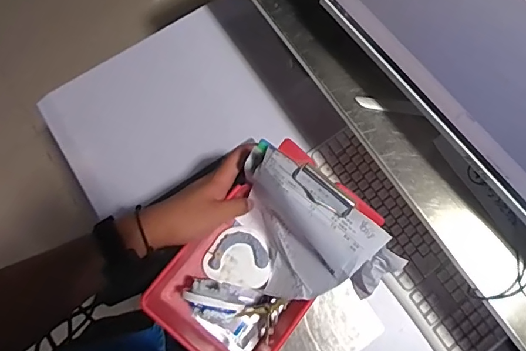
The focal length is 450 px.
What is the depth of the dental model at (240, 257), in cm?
55.3
